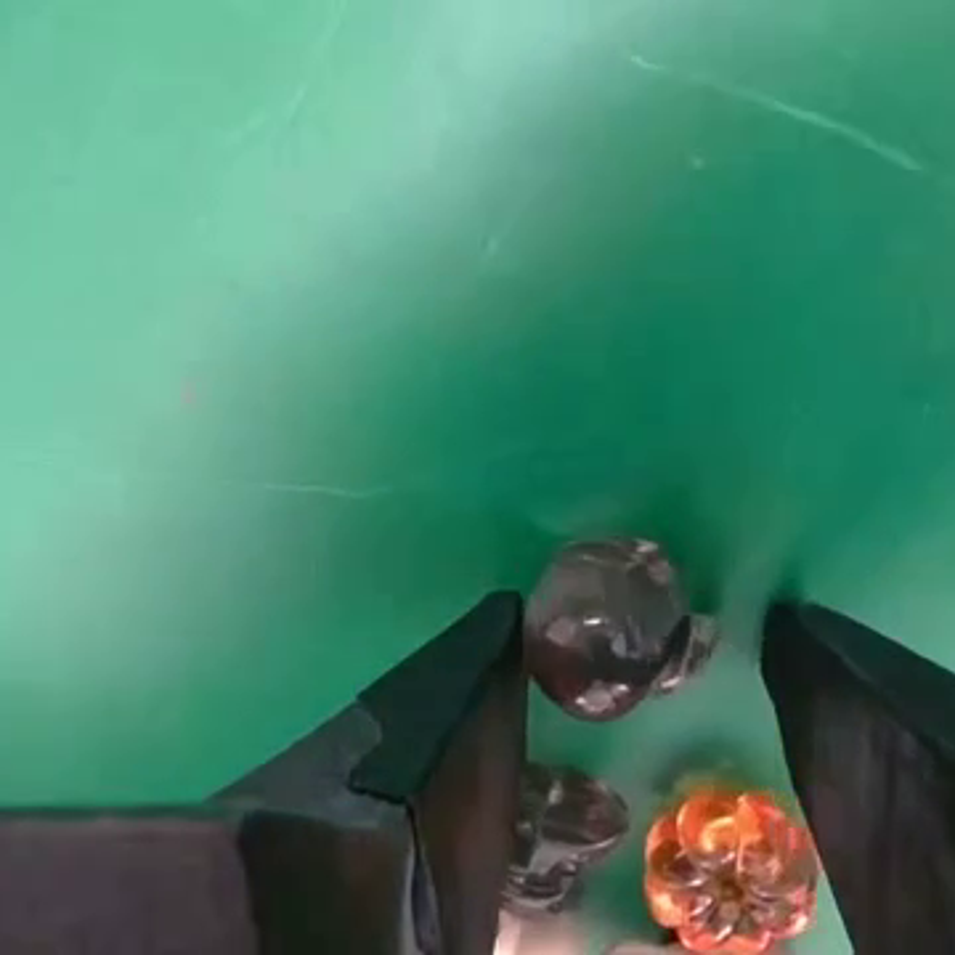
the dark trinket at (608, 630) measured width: 19 mm
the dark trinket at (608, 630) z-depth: 92 mm
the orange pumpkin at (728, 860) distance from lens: 112 mm
